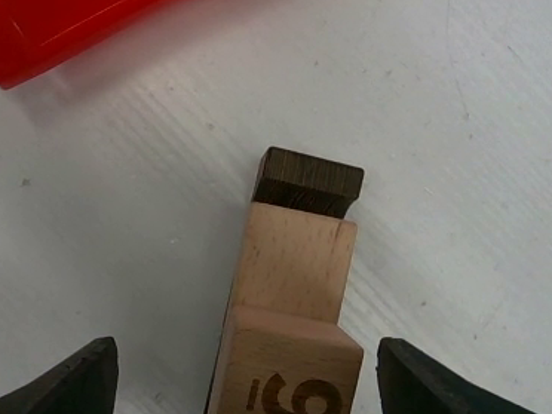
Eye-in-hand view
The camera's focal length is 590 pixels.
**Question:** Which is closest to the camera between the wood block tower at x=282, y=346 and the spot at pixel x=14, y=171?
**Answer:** wood block tower at x=282, y=346

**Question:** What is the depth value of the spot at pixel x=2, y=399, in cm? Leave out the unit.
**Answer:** 9.5

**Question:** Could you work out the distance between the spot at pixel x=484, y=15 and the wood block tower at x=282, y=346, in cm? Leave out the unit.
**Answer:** 14.8

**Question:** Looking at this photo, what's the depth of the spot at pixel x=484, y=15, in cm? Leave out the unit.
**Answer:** 21.3

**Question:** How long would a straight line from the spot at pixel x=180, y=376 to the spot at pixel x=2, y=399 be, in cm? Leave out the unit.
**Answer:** 10.5

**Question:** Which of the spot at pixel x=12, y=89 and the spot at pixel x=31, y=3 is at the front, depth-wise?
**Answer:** spot at pixel x=31, y=3

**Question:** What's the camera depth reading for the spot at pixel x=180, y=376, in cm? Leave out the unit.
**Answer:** 19.7

